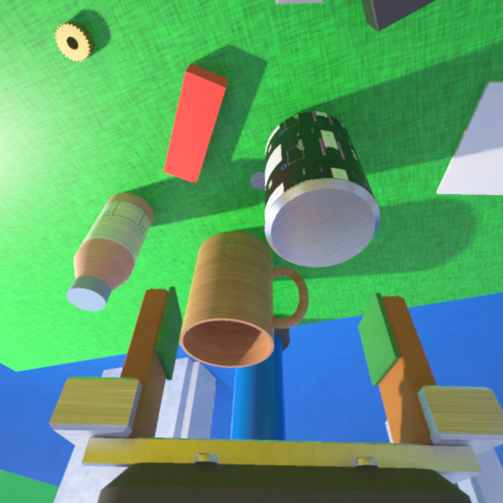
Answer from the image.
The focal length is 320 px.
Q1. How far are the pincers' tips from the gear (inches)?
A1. 9.7 inches

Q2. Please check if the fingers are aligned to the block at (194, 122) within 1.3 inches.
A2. nope

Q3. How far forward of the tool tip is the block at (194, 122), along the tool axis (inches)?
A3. 7.2 inches

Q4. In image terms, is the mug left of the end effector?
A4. yep

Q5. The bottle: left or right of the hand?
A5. left

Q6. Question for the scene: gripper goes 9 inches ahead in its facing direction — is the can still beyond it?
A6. nope

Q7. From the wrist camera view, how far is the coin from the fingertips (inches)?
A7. 8.4 inches

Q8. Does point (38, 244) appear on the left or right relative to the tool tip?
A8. left

